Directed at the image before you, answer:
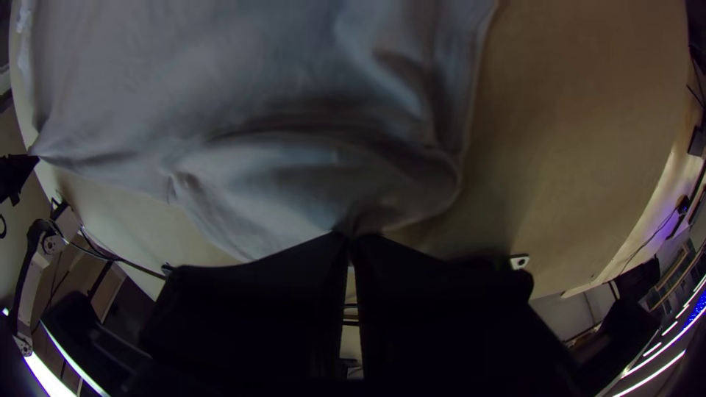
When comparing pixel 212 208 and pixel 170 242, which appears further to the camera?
pixel 170 242

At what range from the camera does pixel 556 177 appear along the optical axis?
5.15 inches

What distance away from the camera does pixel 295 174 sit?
125mm

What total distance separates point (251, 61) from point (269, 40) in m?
0.014

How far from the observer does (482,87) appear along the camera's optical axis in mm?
108

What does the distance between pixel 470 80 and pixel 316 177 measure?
87mm

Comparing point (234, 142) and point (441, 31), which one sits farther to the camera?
point (234, 142)

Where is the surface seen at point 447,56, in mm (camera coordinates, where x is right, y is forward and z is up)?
(42, 97, 48)

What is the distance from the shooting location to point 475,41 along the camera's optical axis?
0.092 metres

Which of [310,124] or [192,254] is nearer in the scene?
[310,124]

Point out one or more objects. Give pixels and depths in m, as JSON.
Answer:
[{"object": "cloth", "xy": [280, 184], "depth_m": 0.128}]

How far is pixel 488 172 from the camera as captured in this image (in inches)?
5.28

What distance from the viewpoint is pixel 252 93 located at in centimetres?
11.4

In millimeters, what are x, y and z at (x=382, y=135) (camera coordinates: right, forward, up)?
(15, 118, 15)

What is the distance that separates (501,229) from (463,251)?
3.4 centimetres

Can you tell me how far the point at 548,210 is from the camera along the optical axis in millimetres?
147

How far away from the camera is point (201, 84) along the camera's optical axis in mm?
111
